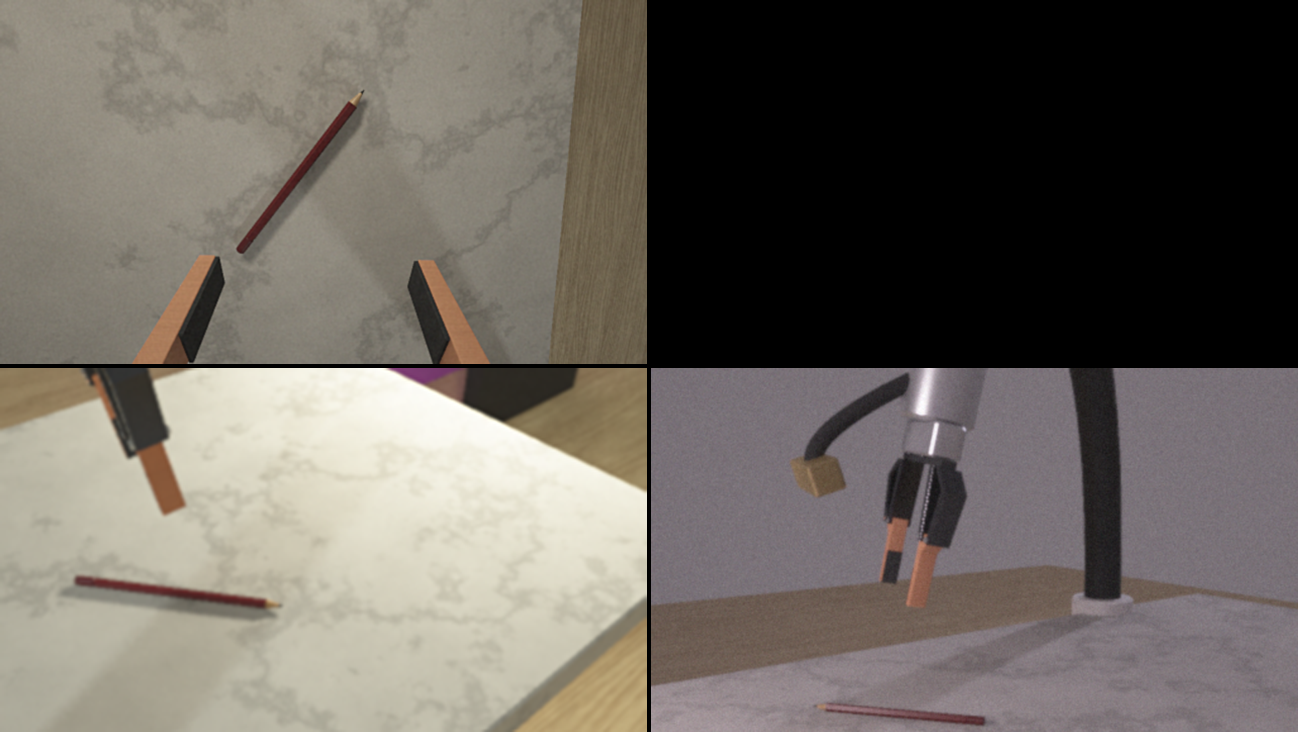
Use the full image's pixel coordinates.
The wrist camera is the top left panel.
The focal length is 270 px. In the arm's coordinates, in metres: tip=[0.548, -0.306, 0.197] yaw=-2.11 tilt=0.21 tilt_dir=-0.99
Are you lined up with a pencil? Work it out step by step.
Pencil: at (300, 171)
Spot straight below the gripper: (307, 182)
Offset right in the image: about -0.005 m
Offset up in the image: about 0.010 m
Image right, in the arm's axes = (cos(yaw), sin(yaw)) = (cos(-2.11), sin(-2.11)) = (-0.513, -0.858)
Image up, in the arm's axes = (-sin(yaw), cos(yaw)) = (0.858, -0.513)
Move = offset right * image right + offset up * image up = -0.005 * (-0.513, -0.858) + 0.010 * (0.858, -0.513) = (0.011, -0.001) m
Target = tip + move = (0.548, -0.306) + (0.011, -0.001) = (0.559, -0.307) m
Length of the move = sqrt(0.011^2 + (-0.001)^2) = 0.011 m
Lined up (within 0.02 m)? 0.011 < 0.02, so yes
